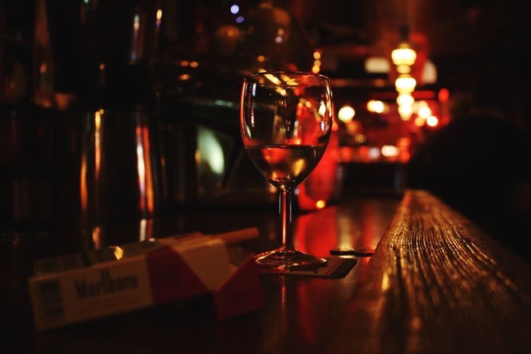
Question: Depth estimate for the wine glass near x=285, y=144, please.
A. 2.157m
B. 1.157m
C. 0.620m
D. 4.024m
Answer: C. 0.620m

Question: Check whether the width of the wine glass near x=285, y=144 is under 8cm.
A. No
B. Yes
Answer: B. Yes

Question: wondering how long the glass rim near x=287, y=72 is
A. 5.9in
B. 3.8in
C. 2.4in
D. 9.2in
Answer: C. 2.4in

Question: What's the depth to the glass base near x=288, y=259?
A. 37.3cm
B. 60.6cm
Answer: B. 60.6cm

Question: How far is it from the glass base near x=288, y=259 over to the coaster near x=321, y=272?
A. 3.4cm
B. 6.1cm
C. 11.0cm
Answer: A. 3.4cm

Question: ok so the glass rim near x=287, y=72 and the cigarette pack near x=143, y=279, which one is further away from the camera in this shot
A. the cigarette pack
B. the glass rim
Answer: B. the glass rim

